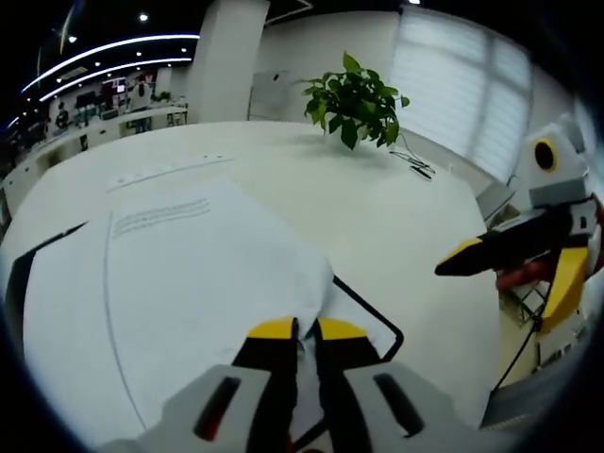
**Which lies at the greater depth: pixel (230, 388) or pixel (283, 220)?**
pixel (283, 220)

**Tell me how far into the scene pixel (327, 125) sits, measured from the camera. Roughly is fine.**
600 millimeters

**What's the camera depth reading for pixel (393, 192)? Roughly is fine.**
422 millimeters

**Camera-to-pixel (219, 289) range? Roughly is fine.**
139 millimeters

